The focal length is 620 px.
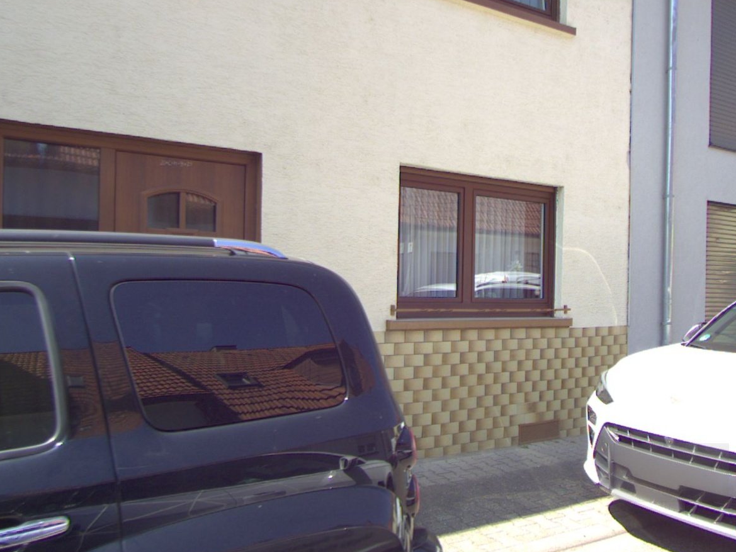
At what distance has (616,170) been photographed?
22.1ft

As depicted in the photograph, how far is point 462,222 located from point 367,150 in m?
1.28

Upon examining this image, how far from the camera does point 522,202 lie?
6.81 metres

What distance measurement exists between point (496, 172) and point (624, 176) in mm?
1867

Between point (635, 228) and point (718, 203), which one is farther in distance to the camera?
point (718, 203)

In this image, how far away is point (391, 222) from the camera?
5319mm

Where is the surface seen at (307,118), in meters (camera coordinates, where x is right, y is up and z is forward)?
(-0.48, 1.20, 4.94)

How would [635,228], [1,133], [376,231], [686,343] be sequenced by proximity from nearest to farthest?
1. [1,133]
2. [686,343]
3. [376,231]
4. [635,228]

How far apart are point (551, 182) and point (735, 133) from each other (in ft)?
11.7

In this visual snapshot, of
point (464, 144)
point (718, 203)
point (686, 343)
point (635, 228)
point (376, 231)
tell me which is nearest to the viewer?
point (686, 343)

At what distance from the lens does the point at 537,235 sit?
644 centimetres

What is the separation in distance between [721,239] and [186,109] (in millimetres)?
6885

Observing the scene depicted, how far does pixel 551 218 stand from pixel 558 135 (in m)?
0.81

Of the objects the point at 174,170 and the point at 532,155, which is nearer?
the point at 174,170

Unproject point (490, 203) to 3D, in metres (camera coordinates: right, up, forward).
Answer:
(1.29, 0.74, 6.52)

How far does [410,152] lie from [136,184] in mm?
2240

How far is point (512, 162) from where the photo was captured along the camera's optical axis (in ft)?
19.6

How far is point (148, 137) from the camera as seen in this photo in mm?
4462

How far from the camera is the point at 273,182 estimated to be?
477cm

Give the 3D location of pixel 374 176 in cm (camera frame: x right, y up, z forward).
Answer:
(6, 80, 521)

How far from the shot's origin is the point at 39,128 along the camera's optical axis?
4101 millimetres

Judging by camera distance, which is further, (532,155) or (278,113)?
(532,155)

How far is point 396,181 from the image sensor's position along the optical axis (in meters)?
5.53
